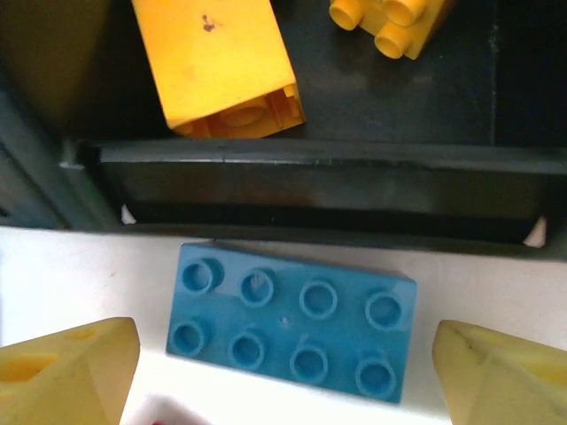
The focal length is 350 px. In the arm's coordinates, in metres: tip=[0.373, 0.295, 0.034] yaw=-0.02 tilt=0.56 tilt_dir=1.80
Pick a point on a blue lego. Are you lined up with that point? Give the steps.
Blue lego: pixel (325, 327)
Going straight down, the gripper lands at: (286, 336)
Gap right in the image ≈ 0.010 m
Gap up in the image ≈ 0.004 m
Image right, in the arm's axes = (cos(yaw), sin(yaw)) = (cos(-0.02), sin(-0.02)) = (1.000, -0.020)
Image up, in the arm's axes = (-sin(yaw), cos(yaw)) = (0.020, 1.000)
Move = gap right × image right + gap up × image up = 0.010 × (1.000, -0.020) + 0.004 × (0.020, 1.000) = (0.010, 0.004) m
Target = tip + move = (0.373, 0.295) + (0.010, 0.004) = (0.383, 0.299) m
Distance to move = √(0.010² + 0.004²) = 0.011 m
Lined up (within 0.02 m)? 0.011 < 0.02, so yes
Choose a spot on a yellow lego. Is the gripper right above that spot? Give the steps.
Yellow lego: pixel (225, 79)
Going straight down, the gripper lands at: (286, 336)
Gap right in the image ≈ -0.011 m
Gap up in the image ≈ 0.063 m
Image right, in the arm's axes = (cos(yaw), sin(yaw)) = (cos(-0.02), sin(-0.02)) = (1.000, -0.020)
Image up, in the arm's axes = (-sin(yaw), cos(yaw)) = (0.020, 1.000)
Move = gap right × image right + gap up × image up = -0.011 × (1.000, -0.020) + 0.063 × (0.020, 1.000) = (-0.010, 0.063) m
Target = tip + move = (0.373, 0.295) + (-0.010, 0.063) = (0.363, 0.358) m
Distance to move = √((-0.010)² + 0.063²) = 0.064 m
Lined up (within 0.02 m)? 0.064 ≥ 0.02, so no
